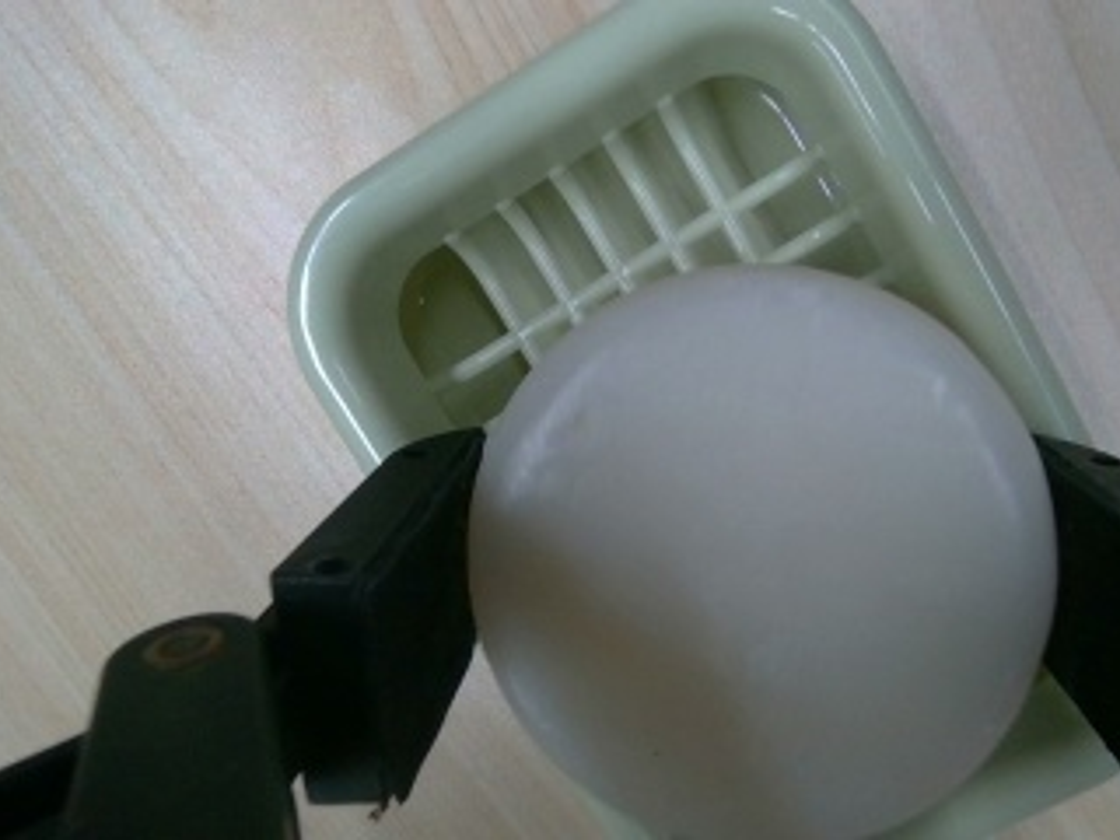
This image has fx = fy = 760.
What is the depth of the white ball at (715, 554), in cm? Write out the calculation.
Actual size ≈ 5.8 cm
Opposite edges: (470, 554), (1051, 554)
Apparent size = 1051 - 470 = 581 px
Depth = focal length · actual size / apparent size = 760 · 5.8 / 581 = 7.6 cm
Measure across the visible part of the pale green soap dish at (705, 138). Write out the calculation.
Actual size ≈ 8.2 cm
Opposite edges: (306, 240), (970, 214)
Apparent size = √((970 - 306)² + (240 - 214)²) = 665 px
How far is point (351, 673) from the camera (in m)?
0.066
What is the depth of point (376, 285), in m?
0.101
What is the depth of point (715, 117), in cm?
10.9
